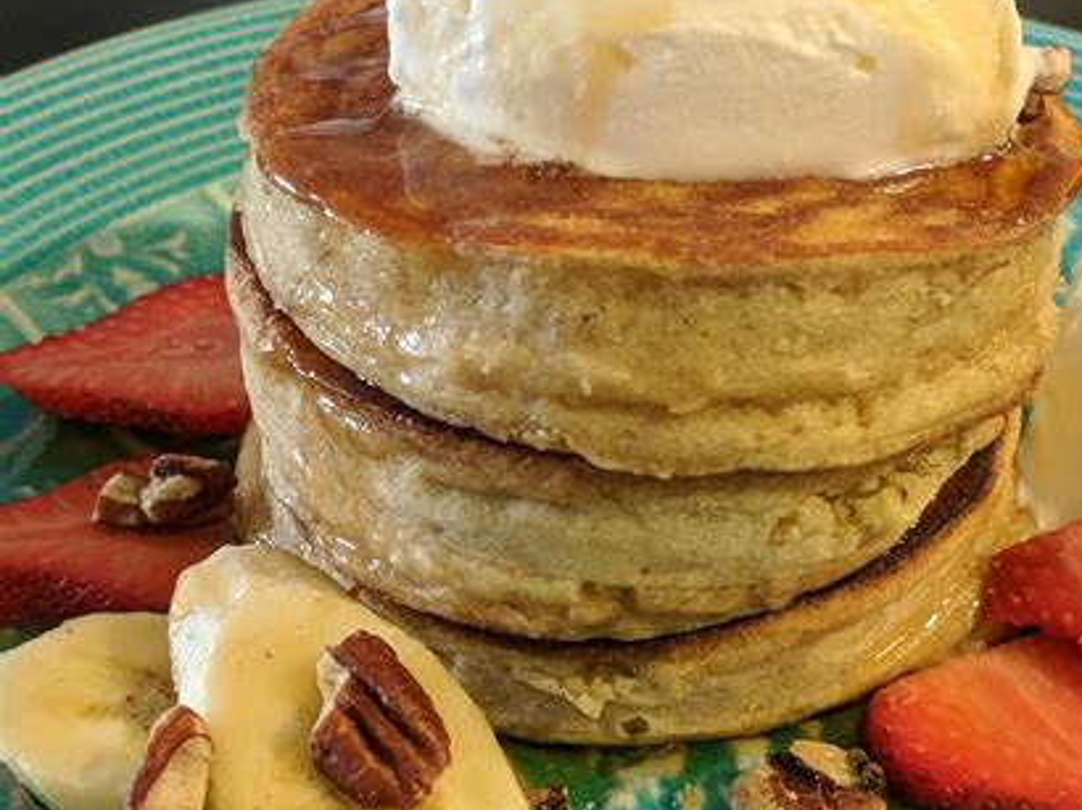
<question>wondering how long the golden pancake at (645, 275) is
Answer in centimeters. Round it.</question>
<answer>9 centimetres.</answer>
